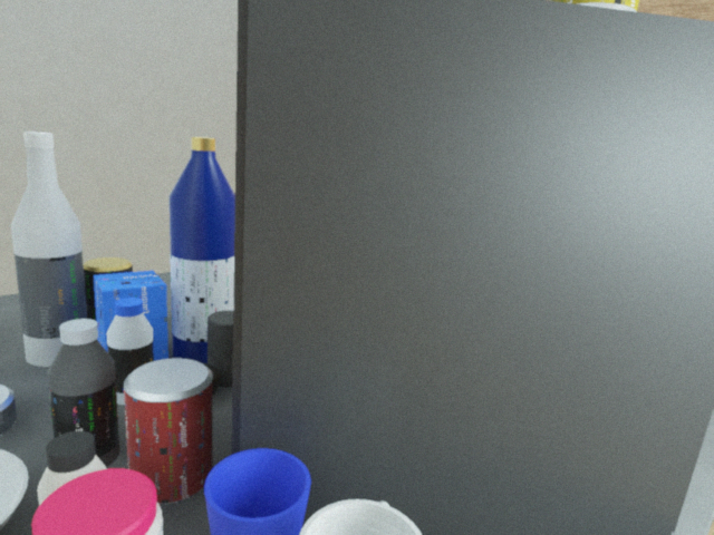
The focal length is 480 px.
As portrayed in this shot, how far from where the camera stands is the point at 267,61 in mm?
294

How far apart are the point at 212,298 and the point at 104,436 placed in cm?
23.0

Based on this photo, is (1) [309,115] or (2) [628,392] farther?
(2) [628,392]

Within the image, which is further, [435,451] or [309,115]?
[435,451]

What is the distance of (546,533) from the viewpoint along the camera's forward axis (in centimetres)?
42.1

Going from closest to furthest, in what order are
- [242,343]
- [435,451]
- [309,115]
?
[309,115]
[242,343]
[435,451]

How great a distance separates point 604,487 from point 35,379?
2.140 ft

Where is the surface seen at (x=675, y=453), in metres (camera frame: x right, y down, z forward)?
(0.275, 0.161, 0.412)

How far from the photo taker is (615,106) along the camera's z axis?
1.064ft

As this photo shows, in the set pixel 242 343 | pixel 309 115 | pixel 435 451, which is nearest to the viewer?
pixel 309 115

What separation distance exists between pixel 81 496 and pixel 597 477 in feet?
1.300

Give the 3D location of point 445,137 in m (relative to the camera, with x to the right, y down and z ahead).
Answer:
(0.059, -0.087, 0.318)

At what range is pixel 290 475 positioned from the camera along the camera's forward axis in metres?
0.355

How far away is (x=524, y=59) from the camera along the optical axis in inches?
12.20

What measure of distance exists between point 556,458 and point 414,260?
0.217 metres

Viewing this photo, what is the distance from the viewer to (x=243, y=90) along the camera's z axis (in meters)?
0.300

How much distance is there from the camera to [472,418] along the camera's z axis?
1.249 ft

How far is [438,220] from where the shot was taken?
0.333m

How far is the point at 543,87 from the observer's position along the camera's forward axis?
0.316 metres

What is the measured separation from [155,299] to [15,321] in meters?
0.319

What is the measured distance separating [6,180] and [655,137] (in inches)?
107.38

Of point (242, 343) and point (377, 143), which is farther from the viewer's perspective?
point (242, 343)

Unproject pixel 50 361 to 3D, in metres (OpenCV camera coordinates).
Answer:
(-0.408, 0.126, 0.636)
